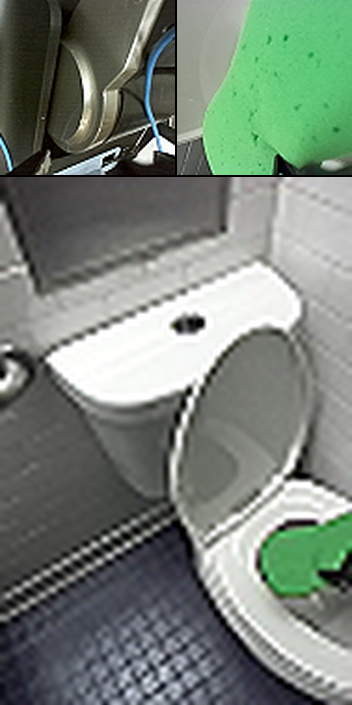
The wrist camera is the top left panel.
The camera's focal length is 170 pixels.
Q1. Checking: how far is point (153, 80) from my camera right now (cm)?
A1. Approximately 16.6 cm.

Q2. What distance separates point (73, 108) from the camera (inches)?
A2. Approximately 5.6 in.

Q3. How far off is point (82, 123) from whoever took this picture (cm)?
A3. Approximately 13.7 cm.

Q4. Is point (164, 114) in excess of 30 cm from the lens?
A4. No.

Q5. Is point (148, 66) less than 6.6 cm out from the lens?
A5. No.

